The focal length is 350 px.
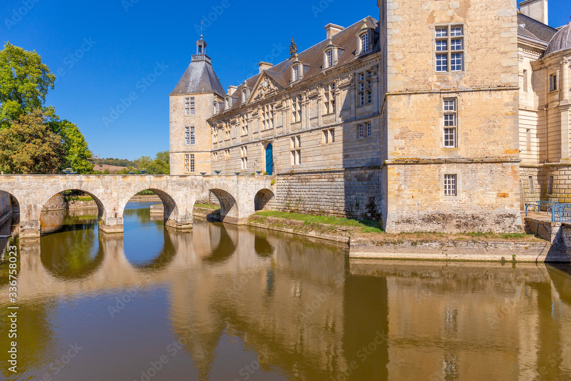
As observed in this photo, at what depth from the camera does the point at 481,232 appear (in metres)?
13.9

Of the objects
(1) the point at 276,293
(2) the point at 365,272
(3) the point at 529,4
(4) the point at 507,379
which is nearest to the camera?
(4) the point at 507,379

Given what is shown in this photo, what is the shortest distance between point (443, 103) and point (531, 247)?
6.53 meters

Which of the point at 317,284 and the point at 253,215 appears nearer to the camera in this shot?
the point at 317,284

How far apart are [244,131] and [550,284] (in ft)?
85.3

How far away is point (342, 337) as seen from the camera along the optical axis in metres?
7.55

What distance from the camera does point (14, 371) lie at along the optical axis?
6.32 meters

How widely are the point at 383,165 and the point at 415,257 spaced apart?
16.4 ft

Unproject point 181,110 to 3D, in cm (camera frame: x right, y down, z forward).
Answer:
(-1102, -846, 3650)

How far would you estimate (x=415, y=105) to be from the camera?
14547mm

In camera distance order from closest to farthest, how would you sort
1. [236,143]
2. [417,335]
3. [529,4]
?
[417,335], [529,4], [236,143]

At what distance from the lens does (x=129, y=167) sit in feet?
236

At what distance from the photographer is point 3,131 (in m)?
26.0

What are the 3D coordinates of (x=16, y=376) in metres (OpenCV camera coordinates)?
(-4.78, 3.32, 6.14)

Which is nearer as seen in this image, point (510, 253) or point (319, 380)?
point (319, 380)

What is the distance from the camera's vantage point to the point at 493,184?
13.9 metres

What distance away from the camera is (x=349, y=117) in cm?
2134

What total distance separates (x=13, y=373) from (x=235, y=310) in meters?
4.64

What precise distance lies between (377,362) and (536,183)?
16714 millimetres

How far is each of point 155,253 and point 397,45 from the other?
14491 millimetres

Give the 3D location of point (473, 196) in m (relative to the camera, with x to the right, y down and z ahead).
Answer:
(7.69, 0.23, 14.09)

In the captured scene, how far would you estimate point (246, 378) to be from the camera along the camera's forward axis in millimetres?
6090

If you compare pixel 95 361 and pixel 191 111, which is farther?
pixel 191 111
